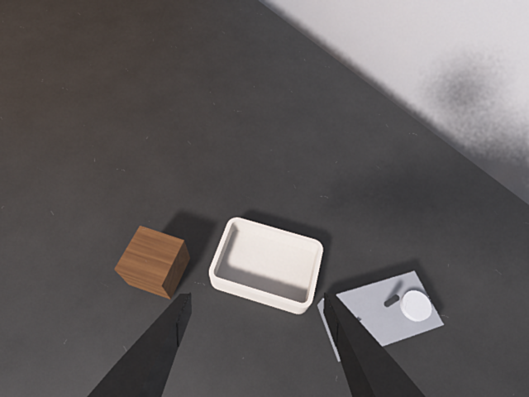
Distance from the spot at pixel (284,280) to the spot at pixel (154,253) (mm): 131 mm
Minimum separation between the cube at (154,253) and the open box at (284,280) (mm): 28 mm
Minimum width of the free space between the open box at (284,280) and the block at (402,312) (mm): 9 mm
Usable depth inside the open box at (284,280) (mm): 21 mm
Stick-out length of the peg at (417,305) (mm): 6 mm
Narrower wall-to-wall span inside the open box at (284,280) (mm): 63 mm
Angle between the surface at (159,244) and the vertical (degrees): 90°
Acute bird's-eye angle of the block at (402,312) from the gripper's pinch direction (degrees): 17°
